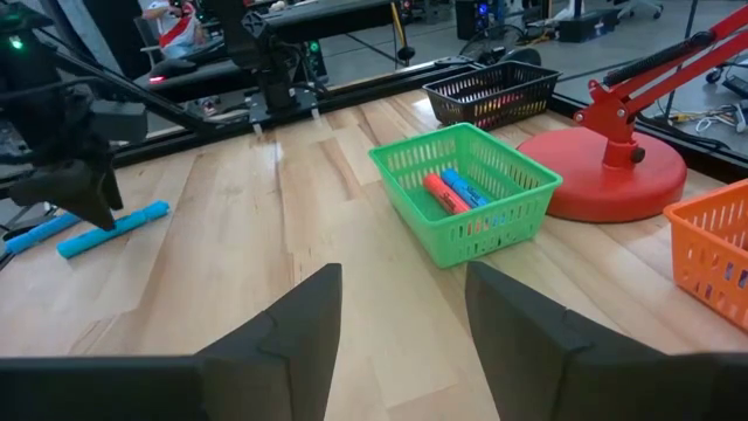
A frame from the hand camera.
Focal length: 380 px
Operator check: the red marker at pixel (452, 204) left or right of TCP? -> right
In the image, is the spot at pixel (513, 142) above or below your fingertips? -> above
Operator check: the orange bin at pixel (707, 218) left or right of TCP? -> right
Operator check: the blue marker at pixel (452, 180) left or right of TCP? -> right
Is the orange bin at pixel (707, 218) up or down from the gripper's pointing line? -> down
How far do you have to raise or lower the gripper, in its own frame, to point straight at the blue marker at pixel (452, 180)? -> 0.048 m down
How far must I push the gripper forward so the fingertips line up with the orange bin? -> 0.132 m
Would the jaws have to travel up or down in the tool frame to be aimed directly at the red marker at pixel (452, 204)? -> down
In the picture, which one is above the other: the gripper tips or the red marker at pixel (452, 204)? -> the red marker at pixel (452, 204)
